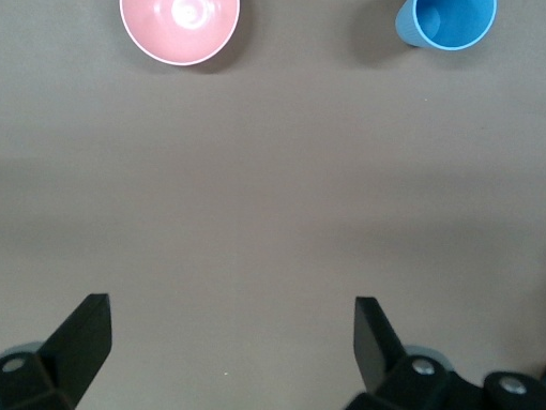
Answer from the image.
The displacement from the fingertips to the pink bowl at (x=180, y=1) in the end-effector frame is 3.5 in left, 8.2 in up and 14.7 in forward.
